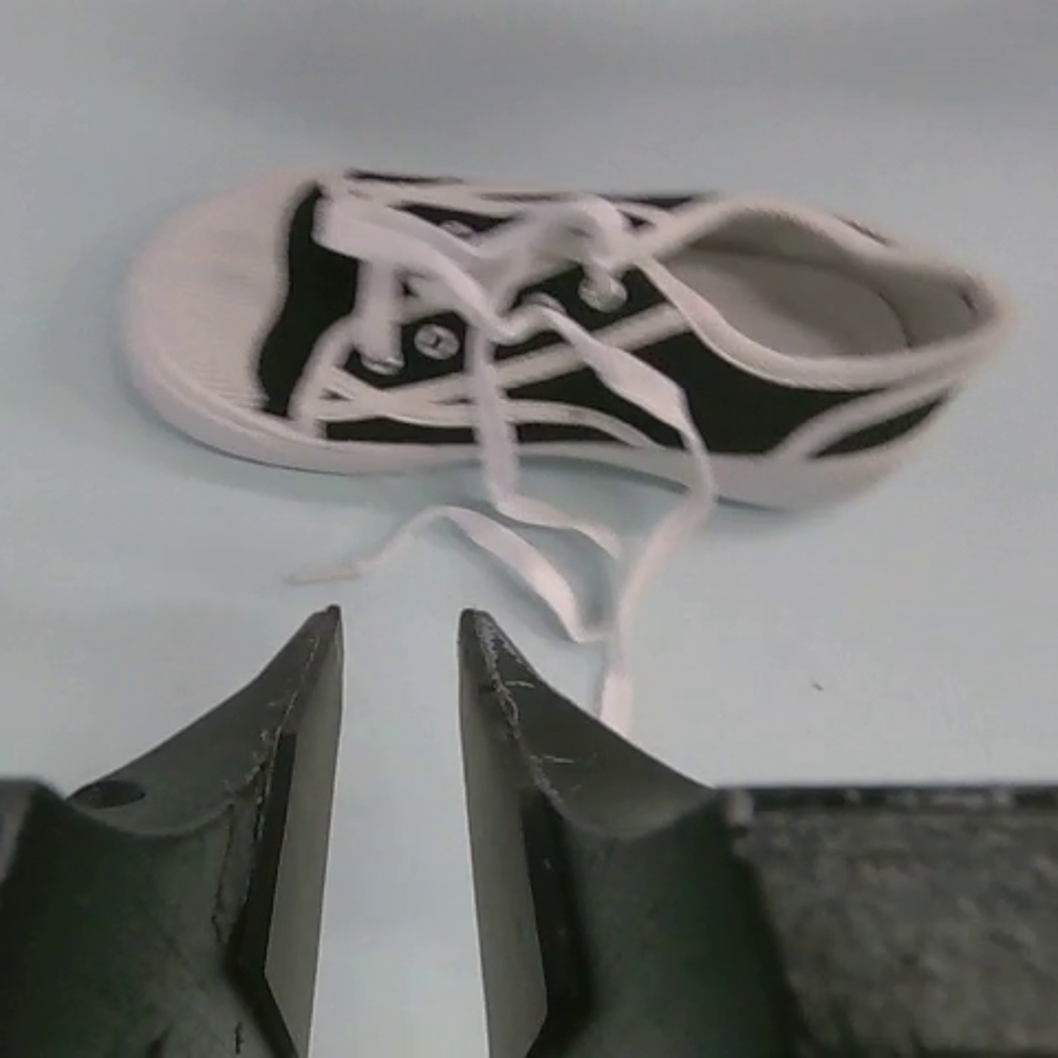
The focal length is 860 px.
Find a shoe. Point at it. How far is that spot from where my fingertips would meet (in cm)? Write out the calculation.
Where the fingertips would meet: at (398, 638), depth ≈ 14.9 cm
Shoe: at (757, 351), depth ≈ 21.1 cm
Ahead = object depth − fingertip depth = 21.1 − 14.9 = 6.2 cm
Right of the fingertips ≈ 8.8 cm
Down from the fingertips ≈ -6.3 cm
Total distance = √(ahead² + right² + down²) = √(6.2² + 8.8² + (-6.3)²) = 12.5 cm
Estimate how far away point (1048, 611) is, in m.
0.29
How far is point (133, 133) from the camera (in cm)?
29.8
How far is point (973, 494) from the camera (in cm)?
29.1
